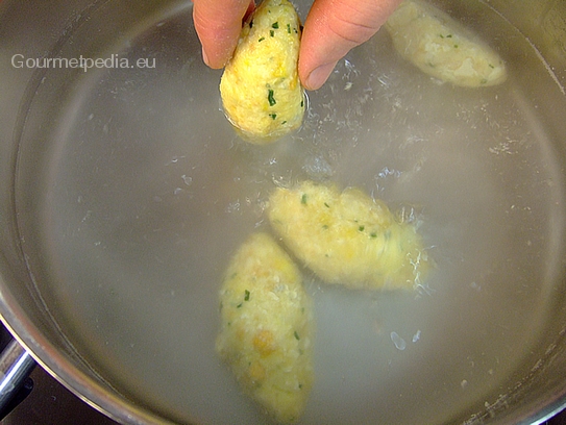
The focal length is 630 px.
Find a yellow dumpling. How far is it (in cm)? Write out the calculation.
Pixel: (347, 238)
Edge pixels: (270, 200), (424, 273)
Span in the image = √((424 - 270)² + (273 - 200)²) = 170 px
Actual span ≈ 6.9 cm
Distance from the camera = focal length · actual span / span in the image = 630 · 6.9 / 170 = 25.6 cm
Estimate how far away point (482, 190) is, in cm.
28.0
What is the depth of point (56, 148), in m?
0.279
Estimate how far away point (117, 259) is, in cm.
25.7
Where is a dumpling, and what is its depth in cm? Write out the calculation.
Pixel: (268, 327)
Edge pixels: (253, 235), (283, 421)
Span in the image = √((283 - 253)² + (421 - 235)²) = 188 px
Actual span ≈ 7.1 cm
Distance from the camera = focal length · actual span / span in the image = 630 · 7.1 / 188 = 23.8 cm
